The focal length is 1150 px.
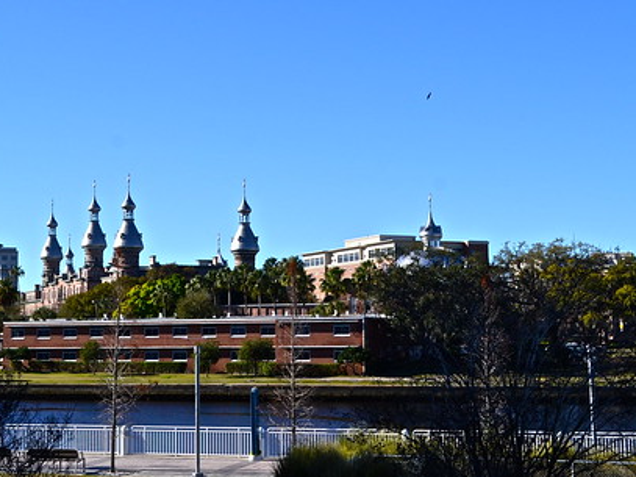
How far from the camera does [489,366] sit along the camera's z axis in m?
20.0

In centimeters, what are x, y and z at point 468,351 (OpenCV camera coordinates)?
(260, 196, 2024)

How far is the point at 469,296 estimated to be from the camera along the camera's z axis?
73.7 feet

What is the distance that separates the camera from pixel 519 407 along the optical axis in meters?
18.9

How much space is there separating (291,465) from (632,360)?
9.41m

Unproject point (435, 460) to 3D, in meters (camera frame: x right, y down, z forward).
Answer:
(1.93, 3.67, 19.22)

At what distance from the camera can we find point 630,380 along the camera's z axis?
19.6 m

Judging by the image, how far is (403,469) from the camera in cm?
2335

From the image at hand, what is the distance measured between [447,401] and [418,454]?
139 centimetres

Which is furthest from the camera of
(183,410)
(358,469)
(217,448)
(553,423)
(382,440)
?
(183,410)

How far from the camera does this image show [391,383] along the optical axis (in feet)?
250

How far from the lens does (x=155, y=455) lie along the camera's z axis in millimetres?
36889

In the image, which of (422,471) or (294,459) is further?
(294,459)

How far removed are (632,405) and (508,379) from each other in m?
2.50

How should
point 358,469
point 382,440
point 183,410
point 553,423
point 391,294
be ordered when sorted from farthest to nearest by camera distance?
point 183,410, point 382,440, point 358,469, point 391,294, point 553,423

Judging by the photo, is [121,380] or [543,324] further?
[121,380]

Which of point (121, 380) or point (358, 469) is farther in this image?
point (121, 380)

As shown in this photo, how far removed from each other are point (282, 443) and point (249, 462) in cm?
208

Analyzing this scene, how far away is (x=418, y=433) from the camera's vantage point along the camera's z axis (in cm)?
2235

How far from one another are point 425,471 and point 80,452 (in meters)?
20.0

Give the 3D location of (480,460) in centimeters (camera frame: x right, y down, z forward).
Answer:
(265, 363, 1904)

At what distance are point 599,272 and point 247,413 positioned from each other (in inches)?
1045

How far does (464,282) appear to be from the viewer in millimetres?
24431
